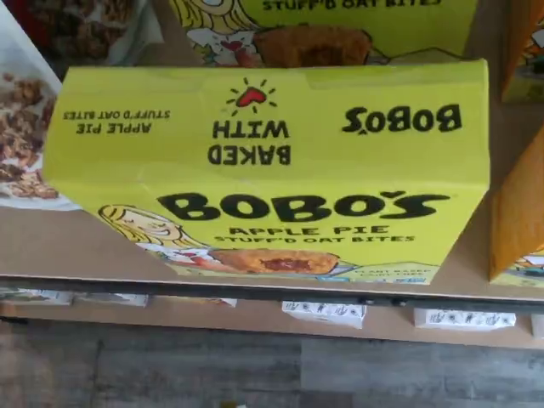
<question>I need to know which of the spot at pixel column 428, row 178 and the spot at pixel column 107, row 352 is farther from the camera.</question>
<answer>the spot at pixel column 107, row 352</answer>
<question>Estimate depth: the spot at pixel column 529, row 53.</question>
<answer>0.28 metres</answer>
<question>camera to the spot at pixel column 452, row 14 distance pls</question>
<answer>0.26 metres</answer>
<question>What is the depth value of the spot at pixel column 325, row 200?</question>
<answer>0.18 metres</answer>
